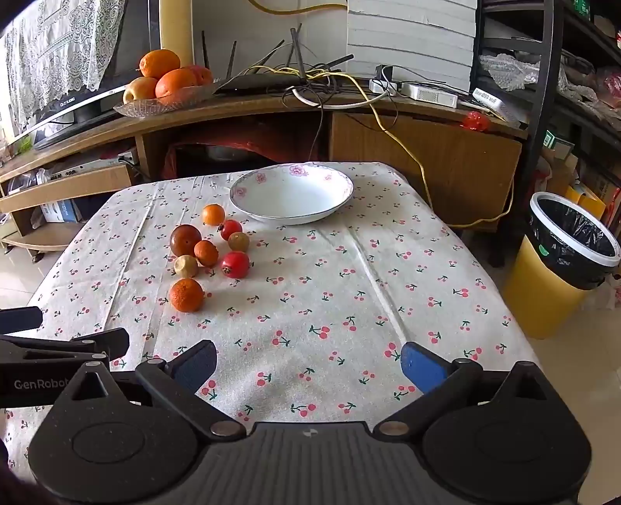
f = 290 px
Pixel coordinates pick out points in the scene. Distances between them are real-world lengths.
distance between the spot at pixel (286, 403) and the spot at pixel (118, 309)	21.4 cm
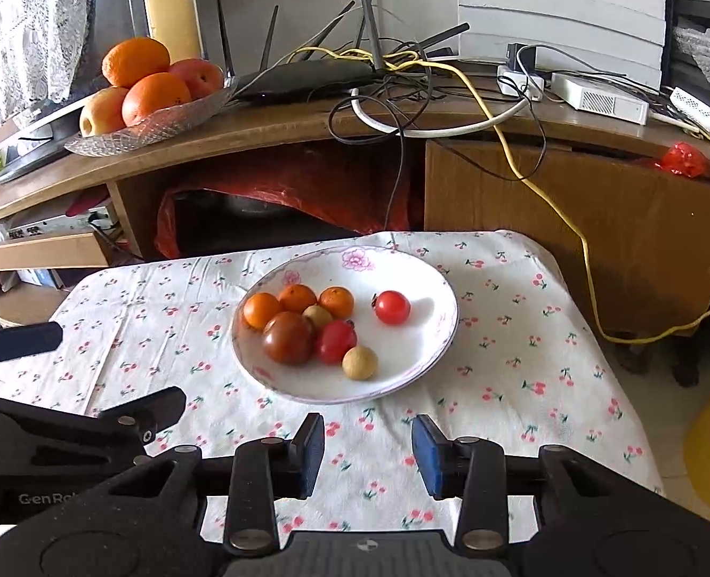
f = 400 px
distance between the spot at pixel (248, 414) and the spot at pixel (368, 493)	11.1 cm
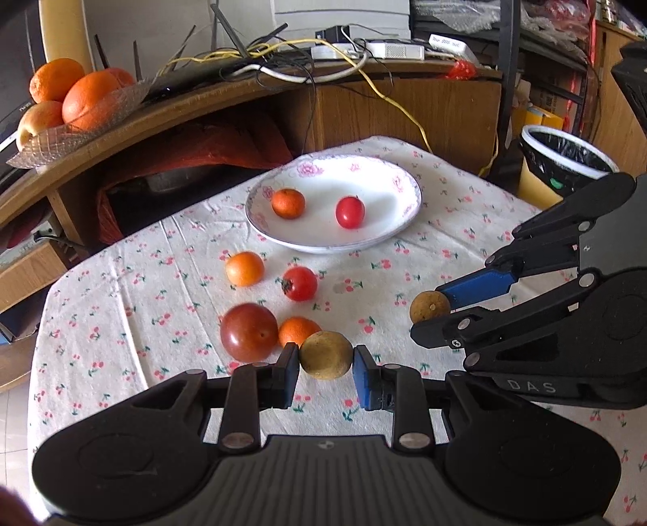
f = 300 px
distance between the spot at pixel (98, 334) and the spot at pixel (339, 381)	22.8 cm
